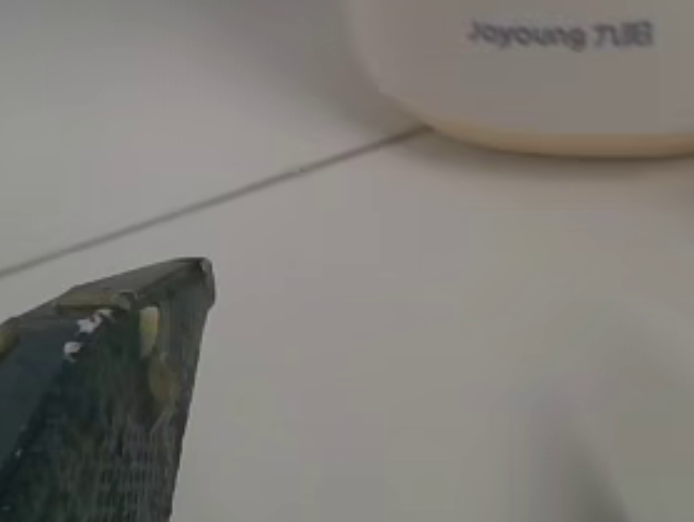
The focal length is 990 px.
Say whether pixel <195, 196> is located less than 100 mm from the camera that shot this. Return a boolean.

False

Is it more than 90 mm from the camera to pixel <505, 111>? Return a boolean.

True

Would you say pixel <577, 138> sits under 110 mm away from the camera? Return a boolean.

False

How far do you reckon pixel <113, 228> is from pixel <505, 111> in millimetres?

Around 94 mm

